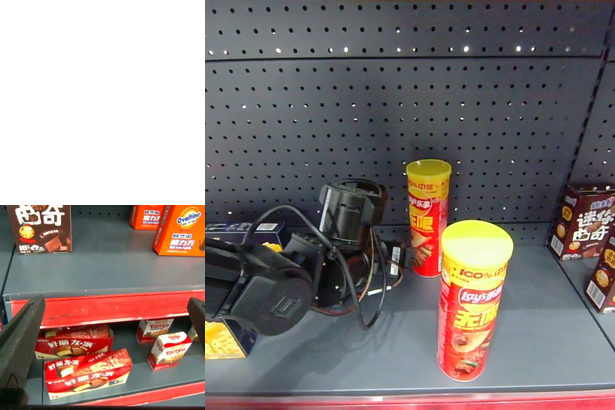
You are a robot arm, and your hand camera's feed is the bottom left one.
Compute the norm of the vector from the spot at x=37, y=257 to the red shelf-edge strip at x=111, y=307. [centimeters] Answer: 15.3 centimeters
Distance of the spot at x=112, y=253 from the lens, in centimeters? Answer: 33.7 centimeters
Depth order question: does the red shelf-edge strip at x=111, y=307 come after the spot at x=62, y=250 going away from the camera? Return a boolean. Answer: false
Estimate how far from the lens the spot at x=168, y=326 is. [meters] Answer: 0.626 meters
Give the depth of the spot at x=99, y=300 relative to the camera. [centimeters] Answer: 25.5 centimeters
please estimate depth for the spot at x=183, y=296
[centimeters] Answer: 28.0 centimeters
